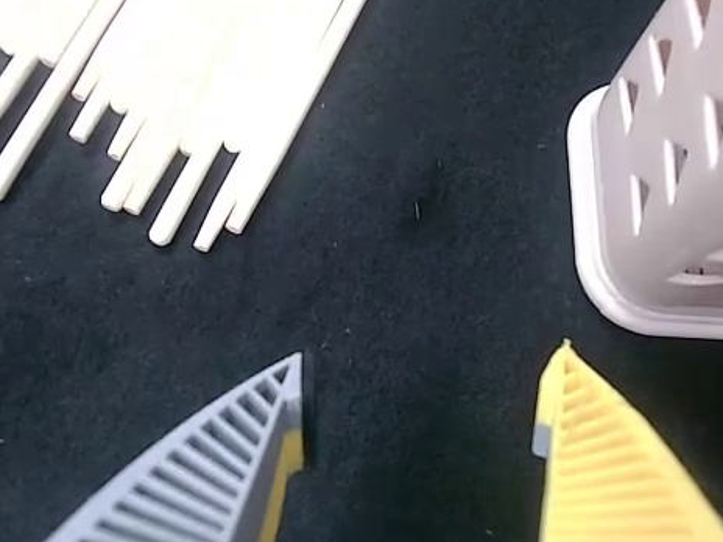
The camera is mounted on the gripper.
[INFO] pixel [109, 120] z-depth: 7 in
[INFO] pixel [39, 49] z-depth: 7 in
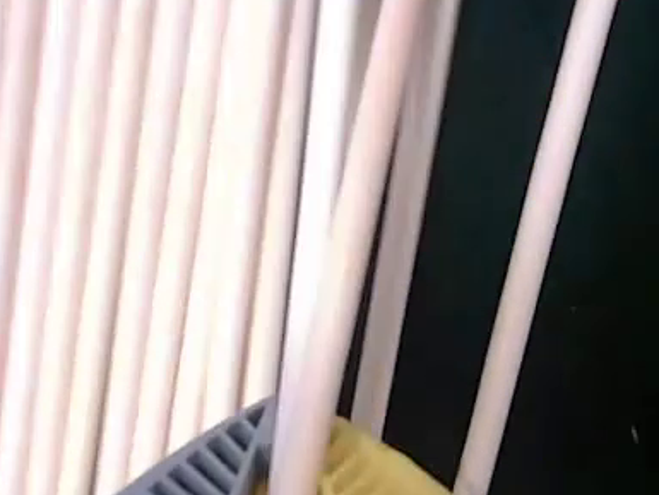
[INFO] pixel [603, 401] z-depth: 5 in
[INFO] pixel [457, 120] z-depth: 5 in
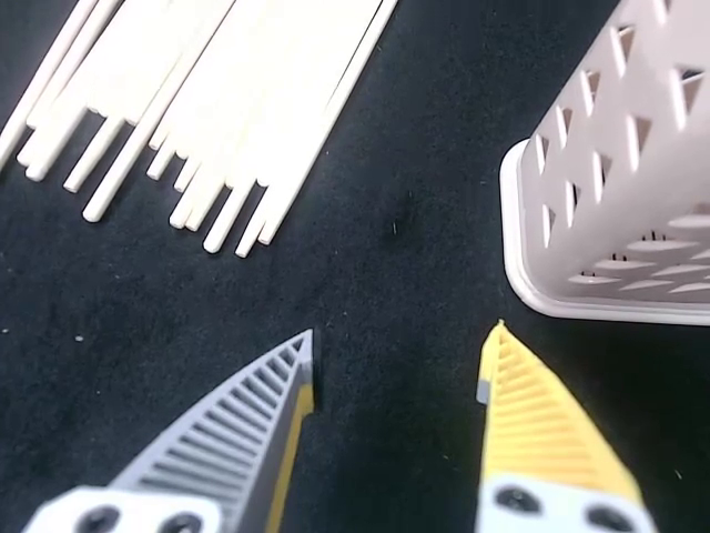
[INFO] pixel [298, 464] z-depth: 6 in
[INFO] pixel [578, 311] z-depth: 7 in
